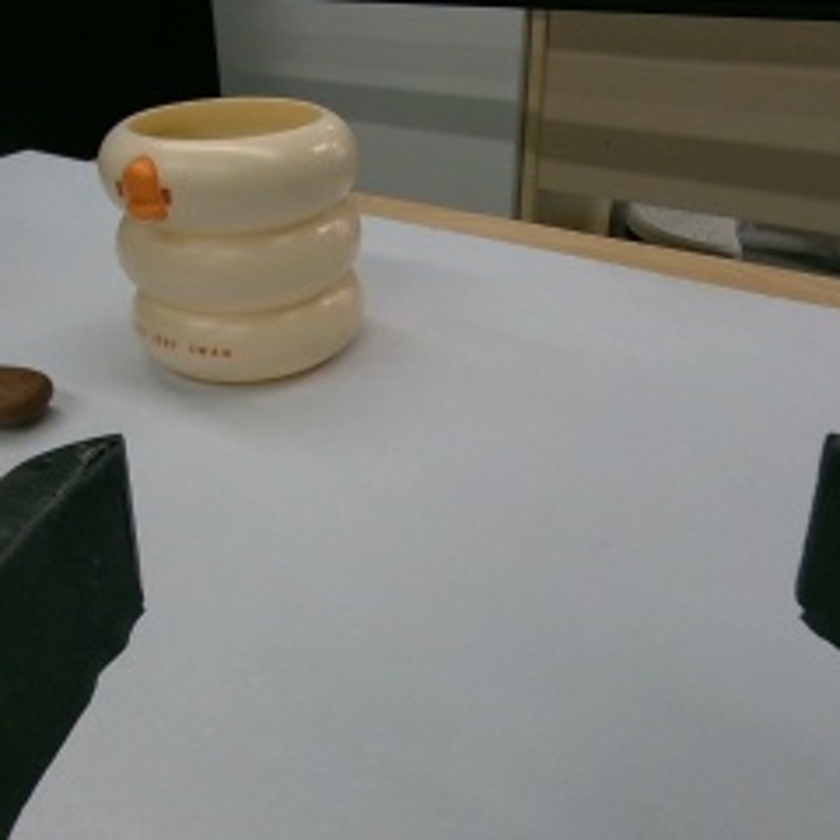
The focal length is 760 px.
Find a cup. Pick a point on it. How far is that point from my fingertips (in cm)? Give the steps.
Where the fingertips would meet: pixel (460, 463), depth ≈ 11.2 cm
Cup: pixel (232, 239), depth ≈ 28.5 cm
Forward = object depth - fingertip depth = 28.5 - 11.2 = 17.3 cm
Right of the fingertips ≈ -7.2 cm
Down from the fingertips ≈ -7.4 cm
Distance = sqrt(forward^2 + right^2 + down^2) = sqrt(17.3^2 + (-7.2)^2 + (-7.4)^2) = 20.1 cm
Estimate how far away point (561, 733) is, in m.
0.18
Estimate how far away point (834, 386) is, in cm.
31.2
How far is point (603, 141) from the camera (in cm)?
141.8
